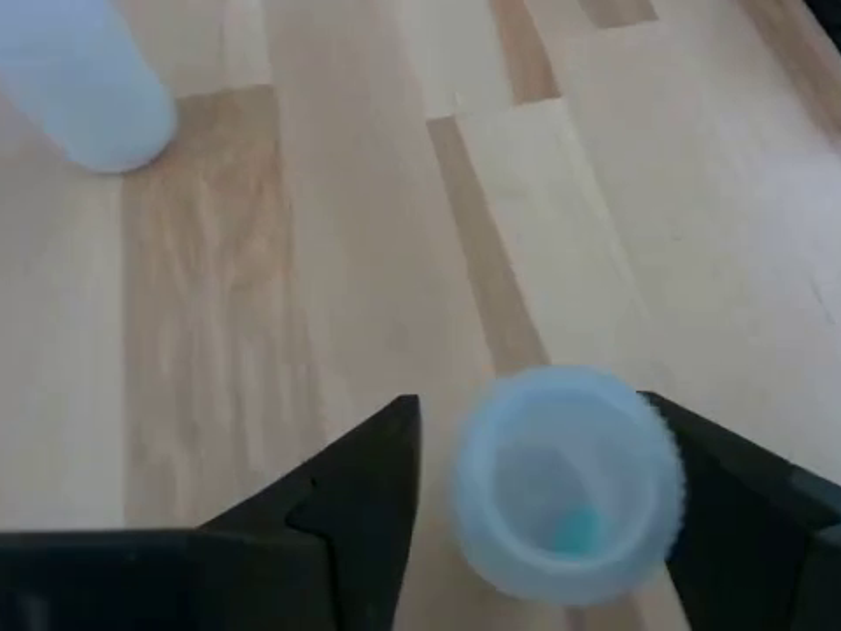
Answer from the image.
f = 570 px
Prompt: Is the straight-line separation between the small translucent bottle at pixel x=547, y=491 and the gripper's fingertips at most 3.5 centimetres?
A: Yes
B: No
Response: A

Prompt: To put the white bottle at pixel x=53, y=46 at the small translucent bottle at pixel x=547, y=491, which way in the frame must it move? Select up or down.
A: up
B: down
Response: B

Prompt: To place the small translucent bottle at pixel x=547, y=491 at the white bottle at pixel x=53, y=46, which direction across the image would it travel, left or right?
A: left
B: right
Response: A

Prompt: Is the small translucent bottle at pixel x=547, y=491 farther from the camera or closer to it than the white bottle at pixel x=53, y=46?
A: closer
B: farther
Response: A

